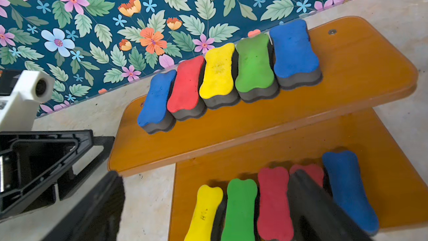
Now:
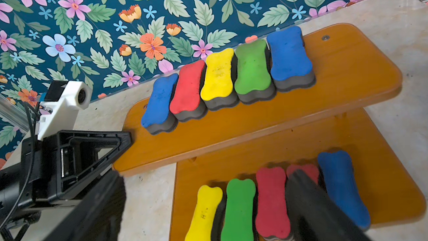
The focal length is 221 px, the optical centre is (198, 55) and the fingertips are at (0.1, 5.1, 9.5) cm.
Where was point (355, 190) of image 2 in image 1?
[362, 193]
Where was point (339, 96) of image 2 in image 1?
[350, 94]
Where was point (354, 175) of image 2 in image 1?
[361, 176]
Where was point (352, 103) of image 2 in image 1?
[362, 103]
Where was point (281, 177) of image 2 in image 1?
[284, 177]
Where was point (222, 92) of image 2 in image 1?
[222, 89]
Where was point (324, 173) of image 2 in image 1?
[329, 174]
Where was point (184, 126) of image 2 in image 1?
[182, 125]
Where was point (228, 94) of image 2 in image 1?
[228, 92]
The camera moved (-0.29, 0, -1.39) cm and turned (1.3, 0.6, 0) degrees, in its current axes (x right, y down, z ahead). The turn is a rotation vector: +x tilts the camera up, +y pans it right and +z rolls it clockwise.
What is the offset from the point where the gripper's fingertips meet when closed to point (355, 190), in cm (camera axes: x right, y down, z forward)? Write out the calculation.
Match in image 1: (362, 193)
Lens distortion: small
With the camera's turn undone = (362, 193) rotated by (-1.3, -0.6, 0) degrees = (361, 199)
Disparity in y = 199 - 190 = 9 px, too small to triangulate
Depth ~ 23.5 cm
Right of the camera ~ 16.6 cm
Down from the camera ~ 13.5 cm
From the fingertips = (right, down, depth) - fingertips = (16.6, 13.5, 23.5) - (0.1, 5.1, 9.5) = (16.5, 8.4, 14.0) cm
Between the fingers? no
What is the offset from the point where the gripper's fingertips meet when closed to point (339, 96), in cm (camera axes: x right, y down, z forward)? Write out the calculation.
Match in image 1: (350, 94)
Lens distortion: small
With the camera's turn undone = (350, 94) rotated by (-1.3, -0.6, 0) degrees = (347, 99)
Disparity in x = 347 - 339 = 8 px, too small to triangulate
Depth ~ 18.4 cm
Right of the camera ~ 11.7 cm
Down from the camera ~ 3.2 cm
From the fingertips = (right, down, depth) - fingertips = (11.7, 3.2, 18.4) - (0.1, 5.1, 9.5) = (11.6, -1.9, 8.9) cm
Between the fingers? no
